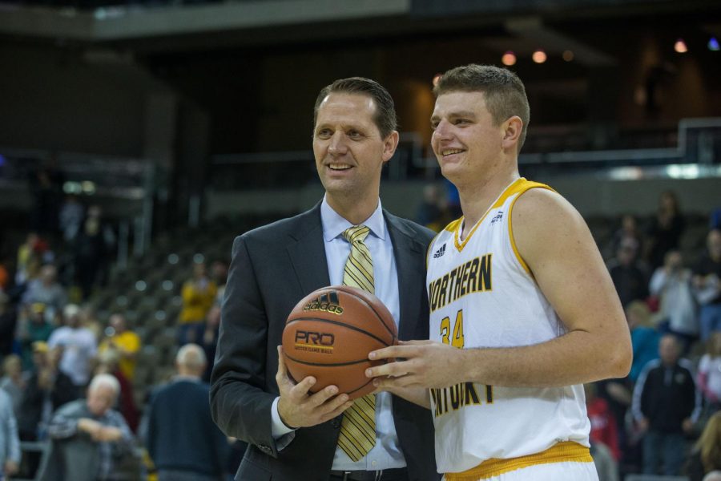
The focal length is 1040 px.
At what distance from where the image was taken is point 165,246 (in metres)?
18.4

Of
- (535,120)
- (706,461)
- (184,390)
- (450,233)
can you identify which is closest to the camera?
(450,233)

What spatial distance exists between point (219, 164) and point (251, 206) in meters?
1.45

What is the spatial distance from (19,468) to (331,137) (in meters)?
8.19

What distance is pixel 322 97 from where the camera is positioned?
377 centimetres

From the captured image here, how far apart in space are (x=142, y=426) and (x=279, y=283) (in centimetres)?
849

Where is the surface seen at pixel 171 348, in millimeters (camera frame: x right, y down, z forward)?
(-2673, 1520, 14664)

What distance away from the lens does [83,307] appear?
14852 millimetres

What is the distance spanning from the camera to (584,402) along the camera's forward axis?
126 inches

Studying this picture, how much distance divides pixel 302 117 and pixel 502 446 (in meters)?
19.9

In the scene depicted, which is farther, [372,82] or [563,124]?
[563,124]

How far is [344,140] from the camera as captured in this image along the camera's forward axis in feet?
12.0

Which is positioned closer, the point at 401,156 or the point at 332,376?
the point at 332,376

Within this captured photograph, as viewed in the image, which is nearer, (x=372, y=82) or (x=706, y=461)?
(x=372, y=82)

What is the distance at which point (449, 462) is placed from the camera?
3234 mm

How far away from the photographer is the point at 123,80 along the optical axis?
2044 centimetres

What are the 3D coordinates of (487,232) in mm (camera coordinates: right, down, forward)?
(395, -26, 3234)

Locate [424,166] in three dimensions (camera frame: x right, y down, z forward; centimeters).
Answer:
(109, -125, 1758)

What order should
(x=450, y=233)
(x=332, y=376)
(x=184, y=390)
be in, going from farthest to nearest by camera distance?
1. (x=184, y=390)
2. (x=450, y=233)
3. (x=332, y=376)

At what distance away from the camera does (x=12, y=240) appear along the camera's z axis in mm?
19625

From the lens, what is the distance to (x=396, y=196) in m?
17.6

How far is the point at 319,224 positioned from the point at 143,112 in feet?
62.2

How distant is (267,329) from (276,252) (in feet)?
0.91
